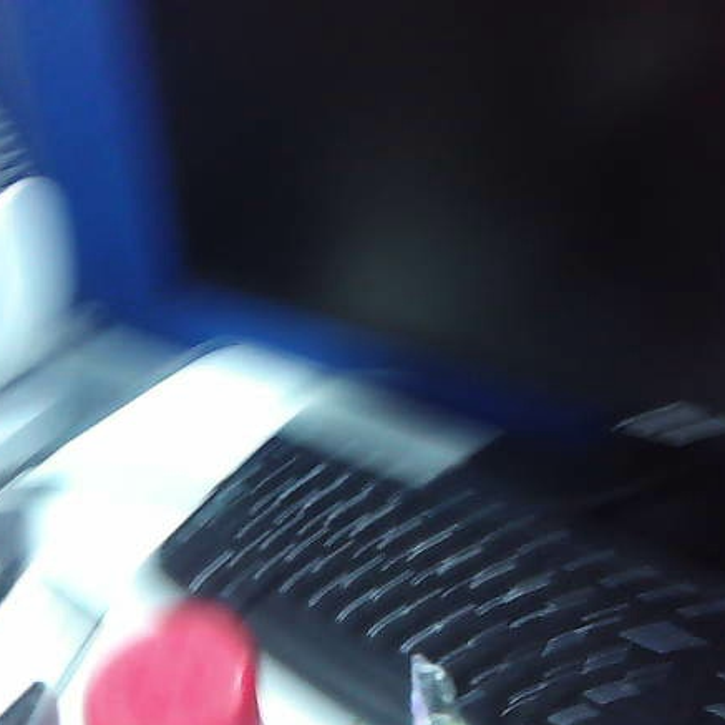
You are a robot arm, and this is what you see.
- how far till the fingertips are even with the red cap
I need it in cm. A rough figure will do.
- 2 cm
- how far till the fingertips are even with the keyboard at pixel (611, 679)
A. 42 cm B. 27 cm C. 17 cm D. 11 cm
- C
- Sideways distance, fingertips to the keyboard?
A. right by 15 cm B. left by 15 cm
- A
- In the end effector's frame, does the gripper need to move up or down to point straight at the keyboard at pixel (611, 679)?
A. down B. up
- A
